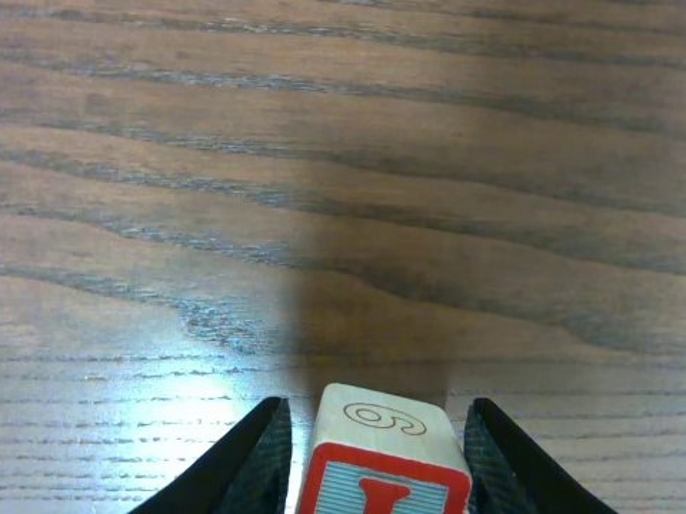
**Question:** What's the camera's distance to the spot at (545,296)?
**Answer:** 10.9 cm.

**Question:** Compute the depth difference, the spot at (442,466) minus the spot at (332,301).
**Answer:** -3.0 cm.

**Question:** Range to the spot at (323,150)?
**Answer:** 10.8 cm.

